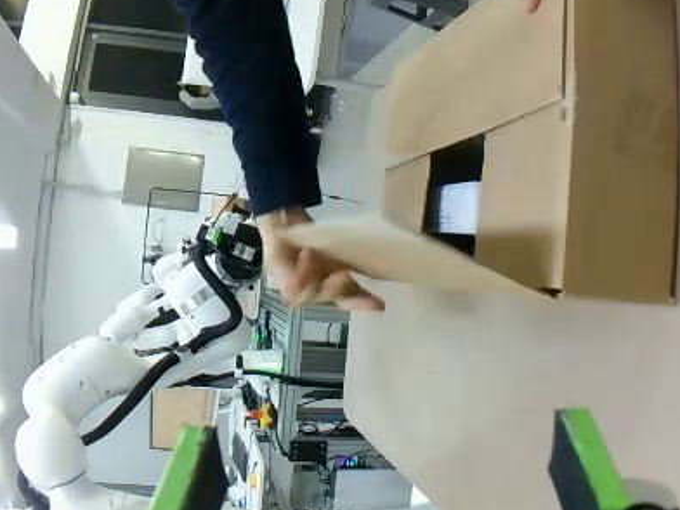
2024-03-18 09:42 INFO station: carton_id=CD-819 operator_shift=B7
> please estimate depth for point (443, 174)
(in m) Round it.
About 0.6 m.
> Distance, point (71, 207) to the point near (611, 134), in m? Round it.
They're about 4.9 m apart.
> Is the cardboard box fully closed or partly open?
Partly open
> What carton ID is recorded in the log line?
The carton ID is CD-819.
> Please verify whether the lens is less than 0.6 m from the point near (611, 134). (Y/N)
Y
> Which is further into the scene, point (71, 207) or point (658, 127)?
Point (71, 207) is further.
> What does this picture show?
A person's arm reaches toward a flap of a cardboard box on a table, with a white robot arm and lab equipment in the background, all seen sideways.
